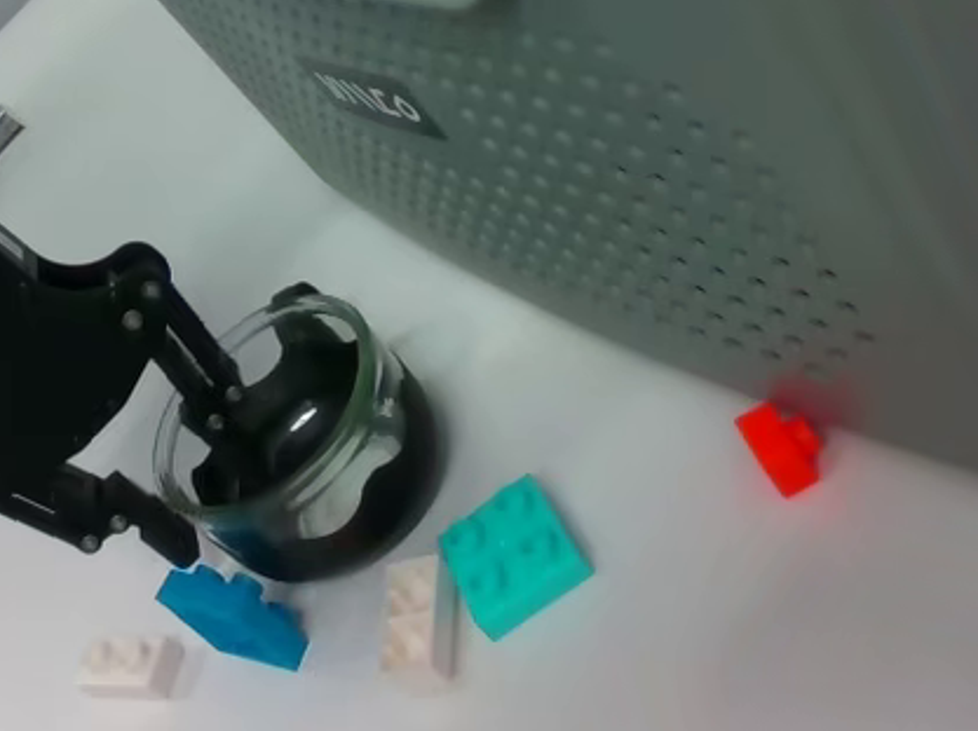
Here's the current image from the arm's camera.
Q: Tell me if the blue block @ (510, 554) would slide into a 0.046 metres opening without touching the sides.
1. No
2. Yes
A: 2.
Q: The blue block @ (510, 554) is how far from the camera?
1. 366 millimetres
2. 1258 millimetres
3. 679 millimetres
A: 1.
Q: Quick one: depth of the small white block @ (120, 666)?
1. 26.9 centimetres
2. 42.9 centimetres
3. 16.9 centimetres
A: 2.
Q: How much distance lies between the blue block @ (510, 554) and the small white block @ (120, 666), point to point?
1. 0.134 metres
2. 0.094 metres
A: 1.
